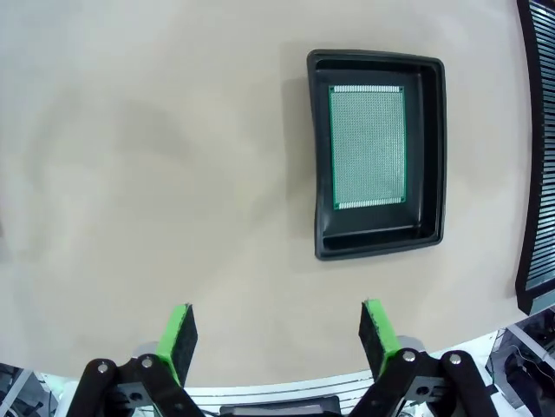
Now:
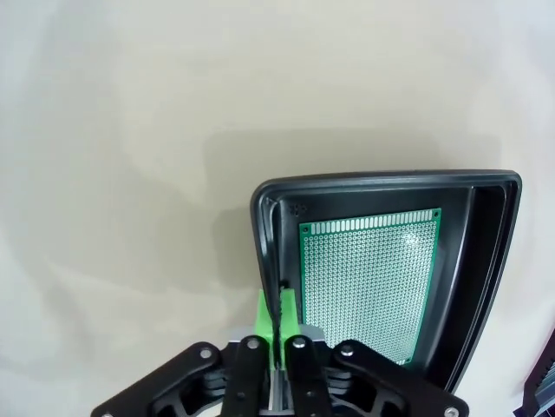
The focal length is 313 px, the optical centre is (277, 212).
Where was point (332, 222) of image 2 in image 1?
[345, 86]
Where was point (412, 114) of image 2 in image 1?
[378, 38]
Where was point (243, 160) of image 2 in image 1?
[297, 54]
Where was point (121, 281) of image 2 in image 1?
[225, 121]
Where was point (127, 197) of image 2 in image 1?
[237, 71]
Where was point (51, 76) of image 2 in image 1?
[197, 11]
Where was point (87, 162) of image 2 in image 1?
[216, 53]
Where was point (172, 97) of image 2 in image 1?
[264, 25]
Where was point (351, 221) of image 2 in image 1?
[355, 86]
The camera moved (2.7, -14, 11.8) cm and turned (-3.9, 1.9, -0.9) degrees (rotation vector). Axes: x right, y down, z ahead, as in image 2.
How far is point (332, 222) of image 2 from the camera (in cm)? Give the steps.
In image 1: (345, 86)
Lens distortion: too large to triangulate
Estimated depth ≈ 15.1 cm
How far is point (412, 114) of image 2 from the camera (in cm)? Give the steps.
In image 1: (378, 38)
Lens distortion: too large to triangulate
Estimated depth ≈ 13.8 cm
